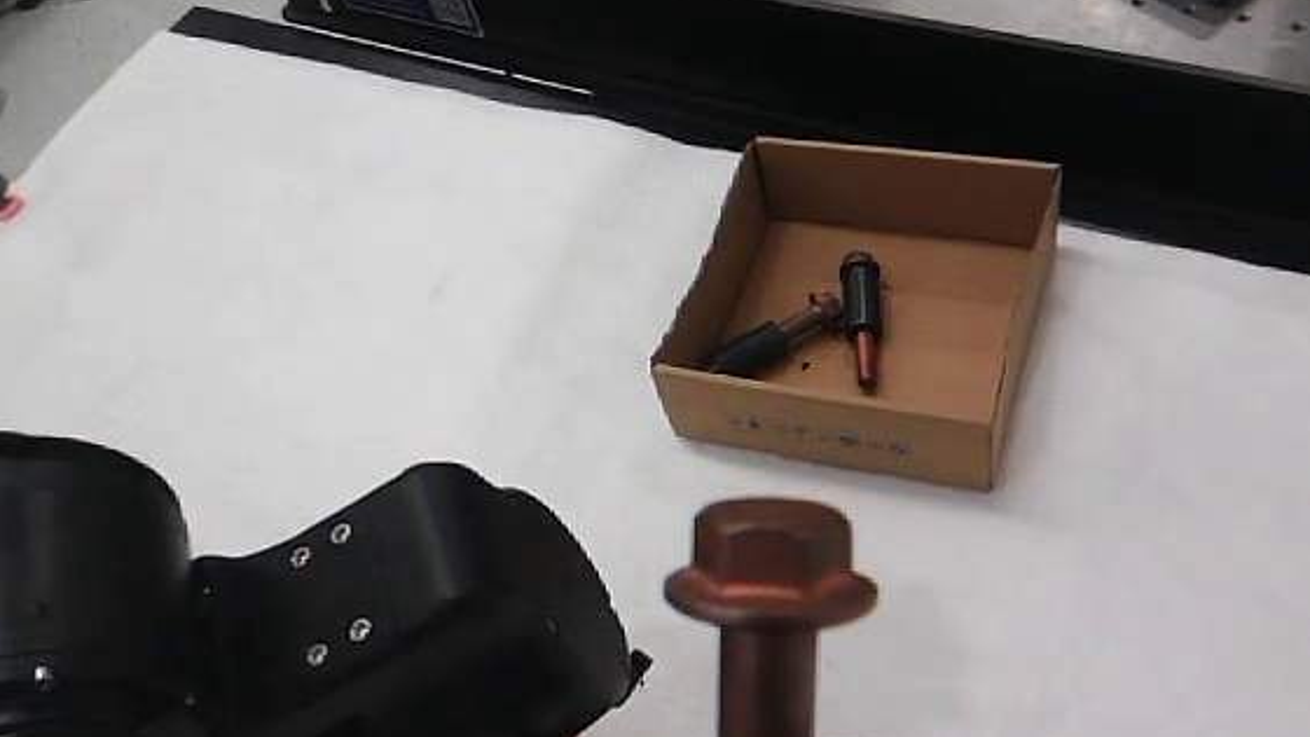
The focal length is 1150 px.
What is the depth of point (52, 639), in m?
0.205
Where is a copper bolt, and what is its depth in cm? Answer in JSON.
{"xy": [770, 579], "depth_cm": 10.1}
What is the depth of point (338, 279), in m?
0.611
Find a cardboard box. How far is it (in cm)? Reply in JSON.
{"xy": [957, 228], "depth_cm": 54.4}
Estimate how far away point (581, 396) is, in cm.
54.5
